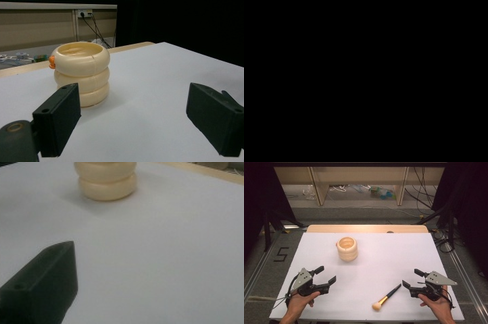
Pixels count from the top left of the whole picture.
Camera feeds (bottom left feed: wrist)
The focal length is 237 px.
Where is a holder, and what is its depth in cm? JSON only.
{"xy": [104, 163], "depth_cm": 35.5}
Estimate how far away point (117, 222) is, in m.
0.344
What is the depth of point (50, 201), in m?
0.399
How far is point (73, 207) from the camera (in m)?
0.380
